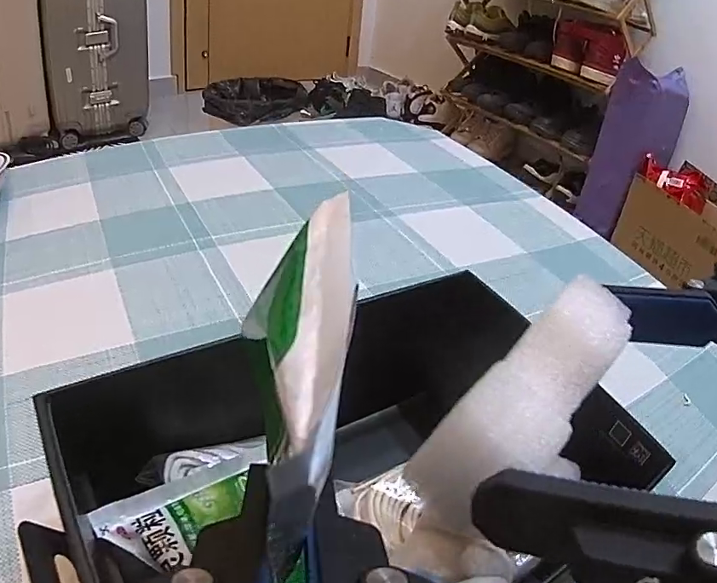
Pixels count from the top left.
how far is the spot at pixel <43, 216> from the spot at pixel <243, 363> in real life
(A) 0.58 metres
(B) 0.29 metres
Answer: B
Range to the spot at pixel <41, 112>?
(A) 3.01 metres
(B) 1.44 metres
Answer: B
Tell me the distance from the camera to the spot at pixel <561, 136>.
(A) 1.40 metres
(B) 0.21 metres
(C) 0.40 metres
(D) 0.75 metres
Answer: A
